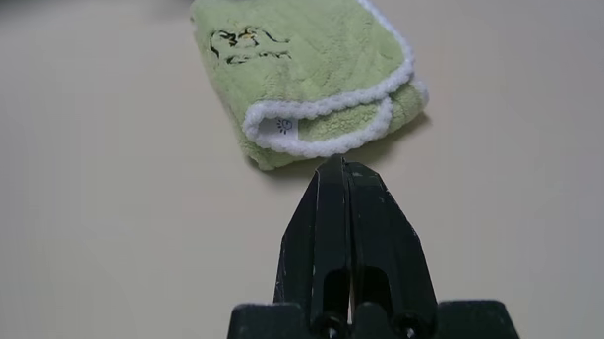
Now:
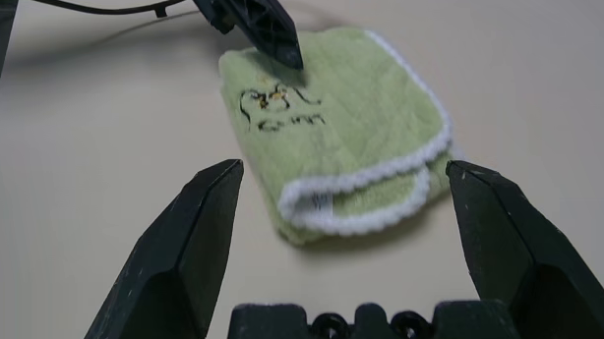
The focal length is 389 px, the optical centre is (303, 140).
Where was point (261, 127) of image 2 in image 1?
[229, 61]
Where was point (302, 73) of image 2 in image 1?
moved
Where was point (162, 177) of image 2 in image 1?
[132, 110]
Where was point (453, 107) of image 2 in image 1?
[420, 51]
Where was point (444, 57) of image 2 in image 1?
[413, 7]
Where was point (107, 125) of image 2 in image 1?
[77, 65]
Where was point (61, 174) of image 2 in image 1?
[30, 109]
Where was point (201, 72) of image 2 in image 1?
[171, 18]
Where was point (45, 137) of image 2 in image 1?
[13, 76]
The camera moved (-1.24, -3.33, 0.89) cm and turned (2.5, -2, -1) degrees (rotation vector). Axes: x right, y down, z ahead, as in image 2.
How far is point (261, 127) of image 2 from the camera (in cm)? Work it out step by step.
Match in image 1: (229, 61)
Lens distortion: small
Corrected for the turn = (229, 61) rotated by (-2.5, 2, 1) degrees = (245, 78)
Parallax in y = 78 - 127 = -49 px
Pixels from centre = 78 - 140 = -62 px
Depth = (focal length * move down - pixels from centre * move ahead) / parallax = (389 * (-3.33) - (-62) * 0.89) / (-49) = (-1295.37 - (-55.18)) / (-49) = -1240.19 / (-49) = 25.3 cm
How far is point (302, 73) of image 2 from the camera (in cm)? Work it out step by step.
Match in image 1: it moved, so can't triangulate
Depth by eye: about 29.7 cm
